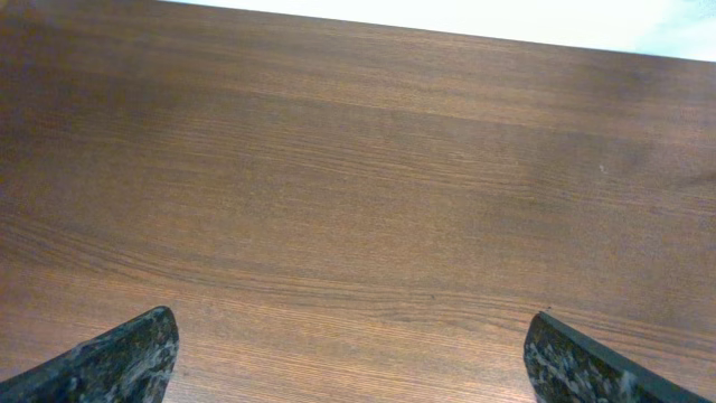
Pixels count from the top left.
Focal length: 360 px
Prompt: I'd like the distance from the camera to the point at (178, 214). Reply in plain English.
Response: About 456 mm from the camera.

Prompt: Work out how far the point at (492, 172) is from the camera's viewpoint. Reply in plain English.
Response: Around 474 mm.

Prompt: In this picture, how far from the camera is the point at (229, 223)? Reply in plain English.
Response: Approximately 452 mm.

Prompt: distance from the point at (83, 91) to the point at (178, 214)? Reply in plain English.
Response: I get 251 mm.

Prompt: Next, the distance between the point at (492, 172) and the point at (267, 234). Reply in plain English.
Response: They're about 298 mm apart.

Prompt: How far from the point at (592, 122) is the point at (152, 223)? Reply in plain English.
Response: 598 mm

